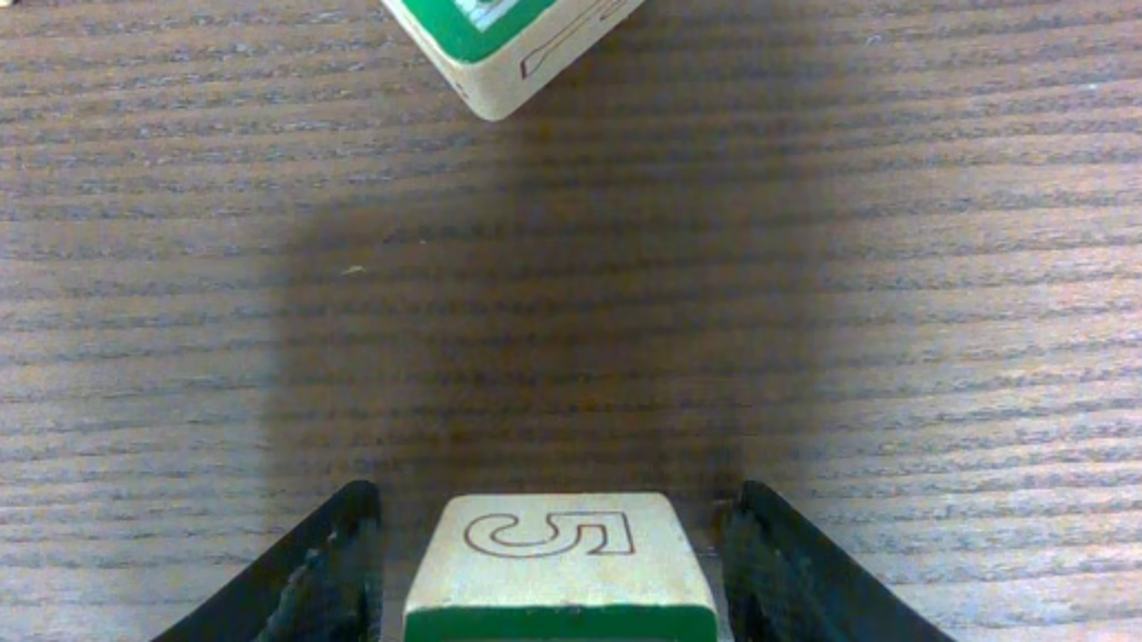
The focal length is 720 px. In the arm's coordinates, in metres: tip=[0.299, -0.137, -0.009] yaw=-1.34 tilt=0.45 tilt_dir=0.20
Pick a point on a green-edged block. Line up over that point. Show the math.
Green-edged block: pixel (547, 578)
Spot straight below the gripper: (540, 524)
Error right in the image: about 0.001 m
Error up in the image: about 0.003 m
Image right, in the arm's axes = (cos(yaw), sin(yaw)) = (cos(-1.34), sin(-1.34)) = (0.229, -0.973)
Image up, in the arm's axes = (-sin(yaw), cos(yaw)) = (0.973, 0.229)
Move = error right * image right + error up * image up = 0.001 * (0.229, -0.973) + 0.003 * (0.973, 0.229) = (0.003, 0.000) m
New position = tip + move = (0.299, -0.137) + (0.003, 0.000) = (0.302, -0.137) m
Length of the move = sqrt(0.003^2 + 0.000^2) = 0.003 m
Lined up before the move (within 0.02 m)? 0.003 < 0.02, so yes
